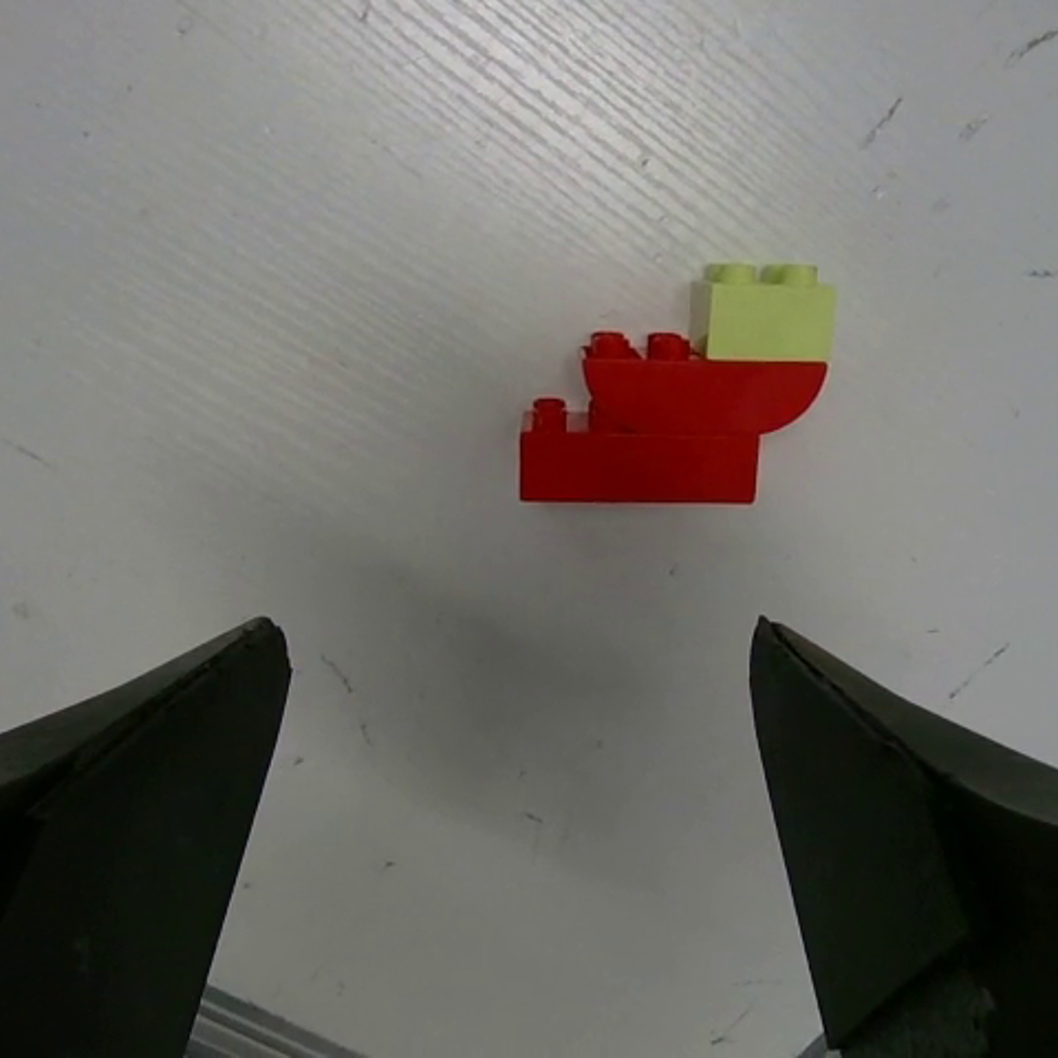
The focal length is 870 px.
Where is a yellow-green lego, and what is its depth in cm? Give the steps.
Location: (776, 314)
Opposite edges: (693, 312), (834, 312)
Size in the image = 834 - 693 = 141 px
Real size ~ 3.6 cm
Distance from the camera = focal length * real size / size in the image = 870 * 3.6 / 141 = 22.2 cm
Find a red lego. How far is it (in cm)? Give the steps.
Location: (576, 457)
Opposite edges: (521, 449), (756, 452)
Size in the image = sqrt((756 - 521)**2 + (452 - 449)**2) = 235 px
Real size ~ 6.2 cm
Distance from the camera = focal length * real size / size in the image = 870 * 6.2 / 235 = 23.0 cm
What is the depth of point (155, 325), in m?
0.247
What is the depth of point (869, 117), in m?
0.232
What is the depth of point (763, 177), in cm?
23.7
